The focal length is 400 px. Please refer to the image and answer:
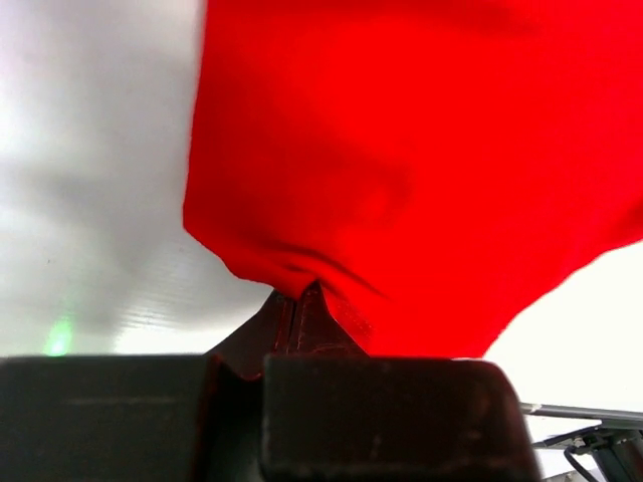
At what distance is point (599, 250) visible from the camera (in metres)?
0.161

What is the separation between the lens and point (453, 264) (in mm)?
156

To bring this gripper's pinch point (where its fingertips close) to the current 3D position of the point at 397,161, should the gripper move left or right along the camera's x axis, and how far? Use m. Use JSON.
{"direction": "right", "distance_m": 0.030}

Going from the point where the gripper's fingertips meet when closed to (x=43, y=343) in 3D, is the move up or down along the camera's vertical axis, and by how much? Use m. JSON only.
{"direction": "down", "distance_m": 0.024}

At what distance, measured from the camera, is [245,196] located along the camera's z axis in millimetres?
114

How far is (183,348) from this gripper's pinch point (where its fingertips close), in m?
0.069

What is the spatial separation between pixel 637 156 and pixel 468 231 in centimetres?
5.7

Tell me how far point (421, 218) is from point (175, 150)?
0.265 ft

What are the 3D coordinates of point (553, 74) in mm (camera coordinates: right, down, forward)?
(63, -45, 103)

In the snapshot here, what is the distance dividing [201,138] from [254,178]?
18 millimetres

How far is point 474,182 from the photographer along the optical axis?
12.7 cm

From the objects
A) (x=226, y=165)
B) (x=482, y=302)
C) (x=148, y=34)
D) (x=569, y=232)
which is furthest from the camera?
(x=482, y=302)

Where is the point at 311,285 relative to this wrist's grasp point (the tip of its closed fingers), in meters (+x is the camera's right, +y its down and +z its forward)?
(0.005, -0.003, -0.014)

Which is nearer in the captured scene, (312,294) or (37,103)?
(37,103)

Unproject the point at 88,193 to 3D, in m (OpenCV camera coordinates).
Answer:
(-0.062, -0.014, 0.108)

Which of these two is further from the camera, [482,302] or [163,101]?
[482,302]

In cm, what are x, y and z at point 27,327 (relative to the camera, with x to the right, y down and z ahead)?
(-10.9, 3.2, 14.9)

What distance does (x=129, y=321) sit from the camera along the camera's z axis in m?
0.157

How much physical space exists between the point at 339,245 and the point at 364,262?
1.5cm

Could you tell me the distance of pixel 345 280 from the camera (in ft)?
0.494

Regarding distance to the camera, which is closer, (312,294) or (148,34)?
(148,34)

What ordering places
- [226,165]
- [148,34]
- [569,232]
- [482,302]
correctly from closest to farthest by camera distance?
[148,34] < [226,165] < [569,232] < [482,302]

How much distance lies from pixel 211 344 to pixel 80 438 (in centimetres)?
15.5

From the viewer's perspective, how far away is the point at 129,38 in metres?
0.082

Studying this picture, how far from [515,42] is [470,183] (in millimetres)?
43

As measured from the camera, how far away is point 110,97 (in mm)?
90

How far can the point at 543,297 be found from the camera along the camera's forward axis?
0.638ft
